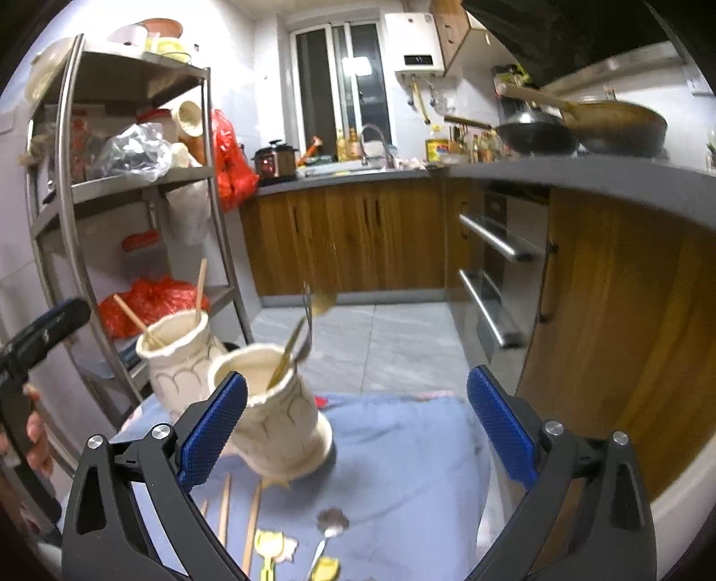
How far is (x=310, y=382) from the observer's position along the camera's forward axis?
110.7 cm

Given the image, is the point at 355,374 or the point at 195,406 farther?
the point at 355,374

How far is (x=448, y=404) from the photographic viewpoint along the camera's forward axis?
0.306 m

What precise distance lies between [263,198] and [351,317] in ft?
2.847

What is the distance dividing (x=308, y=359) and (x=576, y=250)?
115.8cm

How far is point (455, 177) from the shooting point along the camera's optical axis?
964 millimetres

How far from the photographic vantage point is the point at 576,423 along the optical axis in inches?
11.05

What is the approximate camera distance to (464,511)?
0.173 metres

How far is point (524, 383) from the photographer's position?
49.9 centimetres

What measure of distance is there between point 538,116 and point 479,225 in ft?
1.534

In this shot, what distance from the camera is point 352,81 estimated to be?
1674 millimetres

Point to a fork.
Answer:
[309, 313]

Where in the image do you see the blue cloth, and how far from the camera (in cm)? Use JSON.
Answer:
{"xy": [403, 452], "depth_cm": 24.4}

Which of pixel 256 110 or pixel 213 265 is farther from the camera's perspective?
pixel 256 110

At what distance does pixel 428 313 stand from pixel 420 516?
139.4 centimetres

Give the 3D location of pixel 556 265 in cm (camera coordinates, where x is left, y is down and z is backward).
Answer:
(-32.7, -5.0, -37.0)

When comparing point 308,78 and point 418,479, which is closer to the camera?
point 418,479

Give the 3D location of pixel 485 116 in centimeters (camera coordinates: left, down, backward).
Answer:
(-81.2, -114.6, -135.6)

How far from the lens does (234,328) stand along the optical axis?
148.6 centimetres
